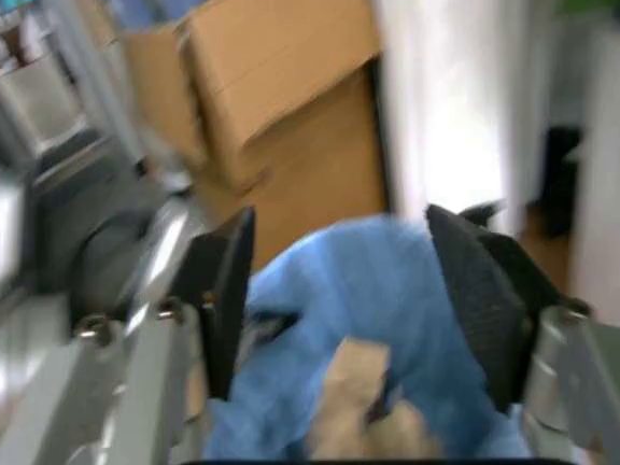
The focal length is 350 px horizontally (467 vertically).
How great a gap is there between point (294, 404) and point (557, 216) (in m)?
0.77

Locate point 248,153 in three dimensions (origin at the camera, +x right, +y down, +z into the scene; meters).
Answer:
(-0.117, -0.111, 0.643)

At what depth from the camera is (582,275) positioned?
1.825 feet

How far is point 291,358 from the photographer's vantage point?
1.033ft

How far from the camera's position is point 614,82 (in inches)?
16.72

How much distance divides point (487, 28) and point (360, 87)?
27.3cm

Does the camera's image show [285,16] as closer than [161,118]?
Yes

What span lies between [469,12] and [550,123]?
540mm

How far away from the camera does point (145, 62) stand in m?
0.69

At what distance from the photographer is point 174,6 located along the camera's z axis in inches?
35.11

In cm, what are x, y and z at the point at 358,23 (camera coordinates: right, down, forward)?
(9.1, -29.6, 64.2)

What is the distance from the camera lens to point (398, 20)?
0.58 m

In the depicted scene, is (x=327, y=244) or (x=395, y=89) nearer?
(x=327, y=244)

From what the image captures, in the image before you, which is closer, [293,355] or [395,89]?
[293,355]

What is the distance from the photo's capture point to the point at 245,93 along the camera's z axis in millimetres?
558

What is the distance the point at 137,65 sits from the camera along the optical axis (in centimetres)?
72.8

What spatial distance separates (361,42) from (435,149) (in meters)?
0.21

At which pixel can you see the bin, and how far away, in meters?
(278, 419), 0.302 meters
